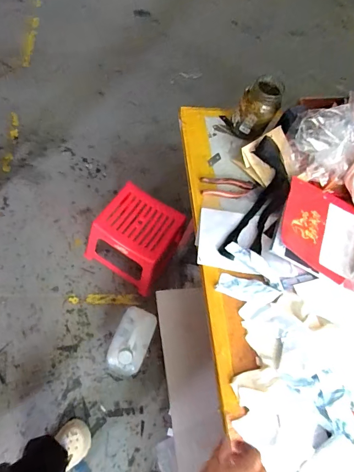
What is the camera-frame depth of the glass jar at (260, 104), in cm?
77.3
